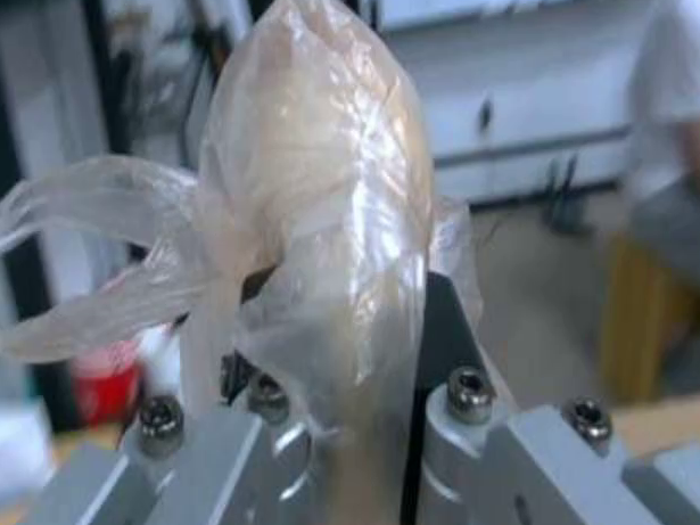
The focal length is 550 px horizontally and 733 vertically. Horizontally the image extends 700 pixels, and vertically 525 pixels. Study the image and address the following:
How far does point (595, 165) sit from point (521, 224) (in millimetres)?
453

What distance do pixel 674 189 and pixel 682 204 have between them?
40 millimetres

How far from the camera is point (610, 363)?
181.1cm

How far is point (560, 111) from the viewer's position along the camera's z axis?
2637 mm

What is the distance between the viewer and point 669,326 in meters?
1.629

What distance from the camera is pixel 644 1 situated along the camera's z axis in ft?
8.159

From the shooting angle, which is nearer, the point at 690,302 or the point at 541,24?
the point at 690,302

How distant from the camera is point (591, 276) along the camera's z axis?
7.520ft

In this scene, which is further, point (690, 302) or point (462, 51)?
point (462, 51)

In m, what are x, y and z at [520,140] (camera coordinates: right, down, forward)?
(0.786, -0.426, 2.665)

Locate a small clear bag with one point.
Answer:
[318, 172]

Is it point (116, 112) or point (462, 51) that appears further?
point (462, 51)

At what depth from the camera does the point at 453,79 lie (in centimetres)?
252.0

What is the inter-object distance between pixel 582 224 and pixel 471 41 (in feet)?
2.590

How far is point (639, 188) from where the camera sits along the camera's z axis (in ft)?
5.312

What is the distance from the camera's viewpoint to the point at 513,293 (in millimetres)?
2220

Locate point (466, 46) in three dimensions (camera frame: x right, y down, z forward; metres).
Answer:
(0.501, -0.710, 2.469)

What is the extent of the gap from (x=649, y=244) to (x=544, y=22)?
1.137 m
